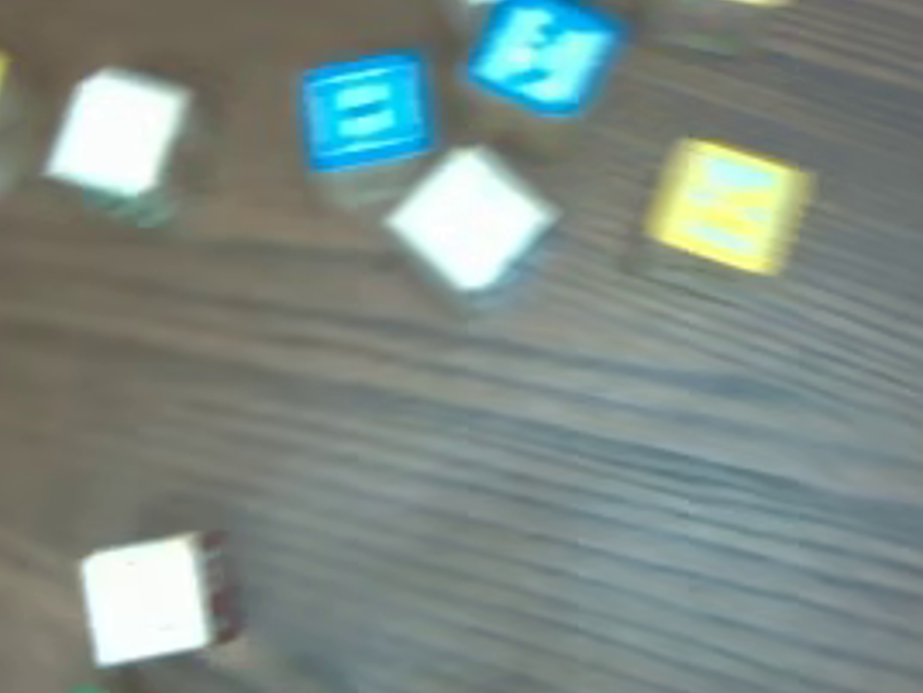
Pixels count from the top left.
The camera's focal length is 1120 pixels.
The yellow cube near (728, 191) is how far from the blue cube near (545, 49) (cm)? Digits only. Answer: 6.1
Ignore everything else; how wide is the yellow cube near (728, 191) (cm)? Digits only. Answer: 3.4
Can the hand, opened 7 centimeters, get around the blue cube near (545, 49)? Answer: yes
How far is the yellow cube near (728, 191) from me, looking through this camera (cm)? Digits only. Answer: 28.6
